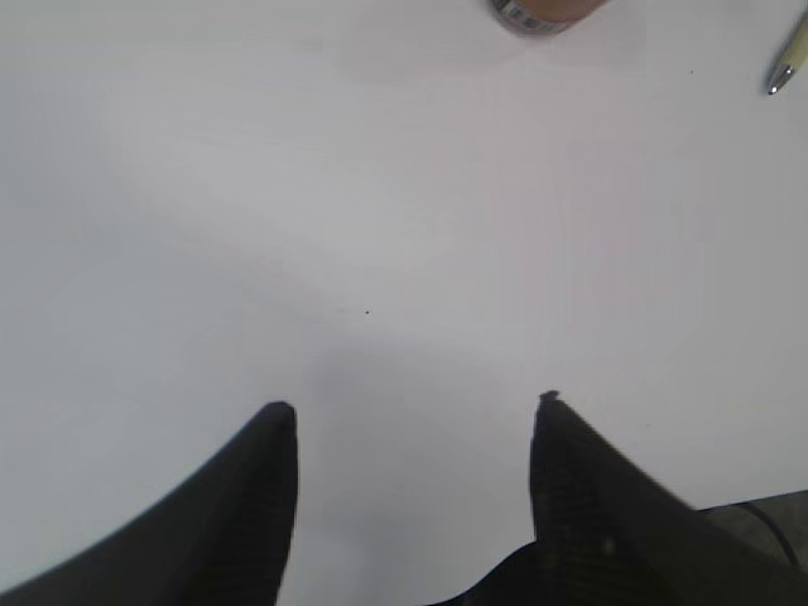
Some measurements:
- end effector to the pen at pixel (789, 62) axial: 253 mm.
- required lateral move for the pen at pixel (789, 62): Right.
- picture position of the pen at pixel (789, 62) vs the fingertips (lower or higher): Higher.
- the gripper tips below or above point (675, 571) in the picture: Above.
